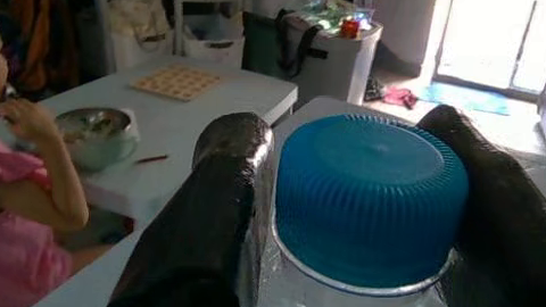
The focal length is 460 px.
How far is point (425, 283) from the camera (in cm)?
7.3
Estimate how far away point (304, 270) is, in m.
0.07
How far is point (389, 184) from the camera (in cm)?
6.7
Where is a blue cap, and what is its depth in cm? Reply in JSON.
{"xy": [373, 189], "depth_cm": 6.6}
